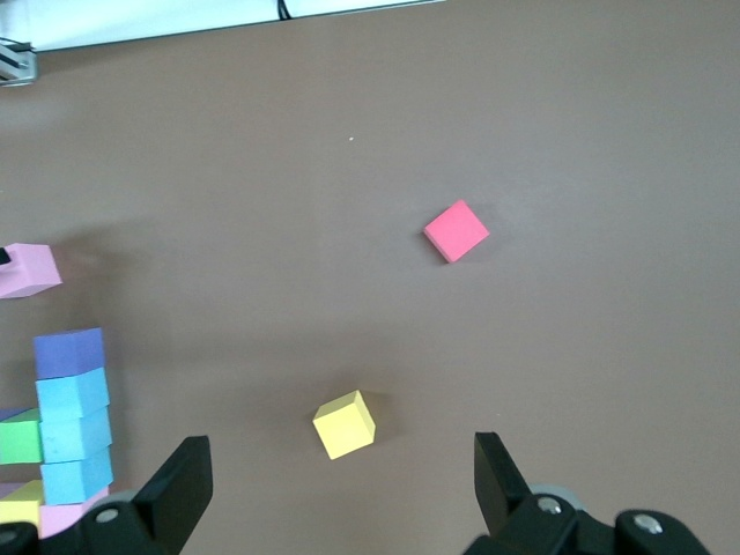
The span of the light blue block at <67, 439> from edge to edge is 5.8 cm.
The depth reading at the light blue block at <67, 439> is 62.4 cm.
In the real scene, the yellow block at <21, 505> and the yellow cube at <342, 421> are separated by 48.0 cm, point to point.
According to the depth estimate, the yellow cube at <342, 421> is 59.5 cm from the camera.
